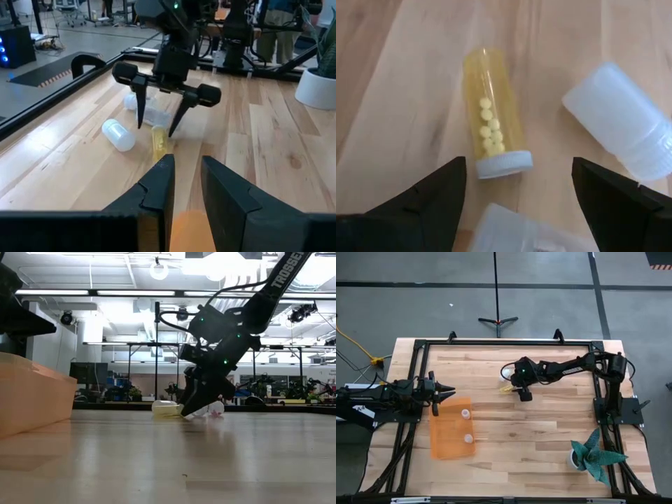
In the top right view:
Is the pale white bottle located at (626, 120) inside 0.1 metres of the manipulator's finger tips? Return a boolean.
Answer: true
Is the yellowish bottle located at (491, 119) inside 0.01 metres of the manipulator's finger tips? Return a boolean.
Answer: false
